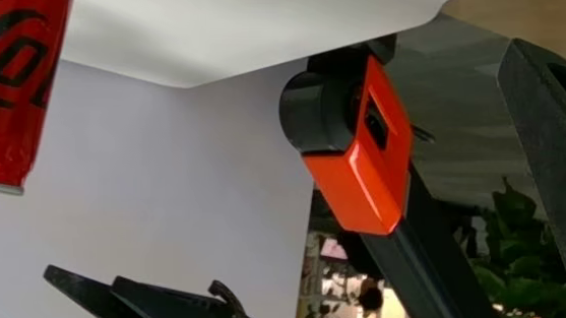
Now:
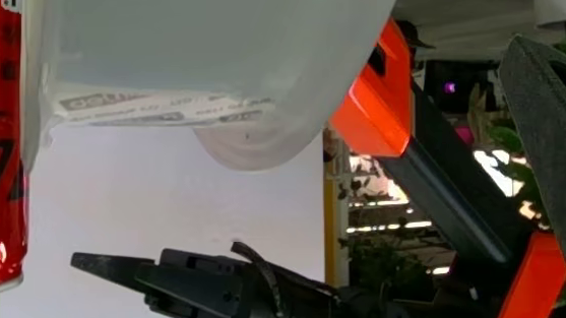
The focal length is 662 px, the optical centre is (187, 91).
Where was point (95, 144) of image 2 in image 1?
[82, 179]
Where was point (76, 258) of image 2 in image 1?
[50, 271]
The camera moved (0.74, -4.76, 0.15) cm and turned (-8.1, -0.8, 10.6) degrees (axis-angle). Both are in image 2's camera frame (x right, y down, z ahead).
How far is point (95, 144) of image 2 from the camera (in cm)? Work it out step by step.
Same point in image 1: (82, 179)
Lens distortion: small
Without the rotation = (82, 179) rotated by (8.1, 0.8, -10.6) degrees = (102, 102)
Parallax in y = 102 - 144 = -42 px
Pixels from centre = 102 - 91 = 11 px
Depth = (focal length · move down - pixels from centre · move ahead) / parallax = (662 · (-4.76) - 11 · 0.15) / (-42) = (-3151.12 - 1.65) / (-42) = -3152.77 / (-42) = 75.1 cm
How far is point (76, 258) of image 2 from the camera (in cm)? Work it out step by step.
Same point in image 1: (50, 271)
Lens distortion: small
Without the rotation = (50, 271) rotated by (8.1, 0.8, -10.6) degrees = (89, 194)
Parallax in y = 194 - 258 = -64 px
Pixels from centre = 194 - 91 = 103 px
Depth = (focal length · move down - pixels from centre · move ahead) / parallax = (662 · (-4.76) - 103 · 0.15) / (-64) = (-3151.12 - 15.45) / (-64) = -3166.57 / (-64) = 49.5 cm
